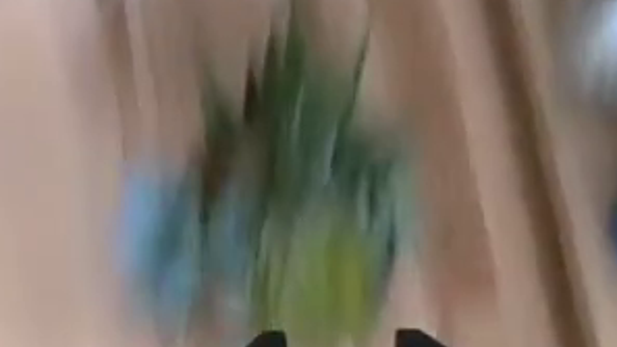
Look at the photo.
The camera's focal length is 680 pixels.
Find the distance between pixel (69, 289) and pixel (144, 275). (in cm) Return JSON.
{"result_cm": 3.7}
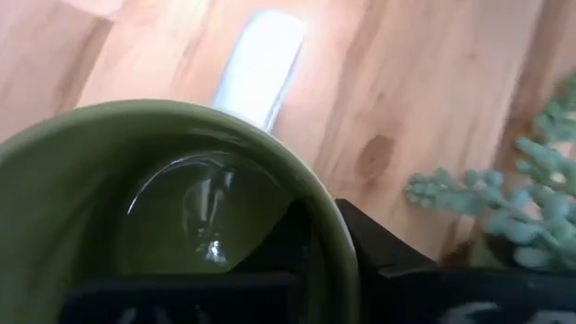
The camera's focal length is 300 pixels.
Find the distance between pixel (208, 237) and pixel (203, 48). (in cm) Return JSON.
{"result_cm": 9.6}
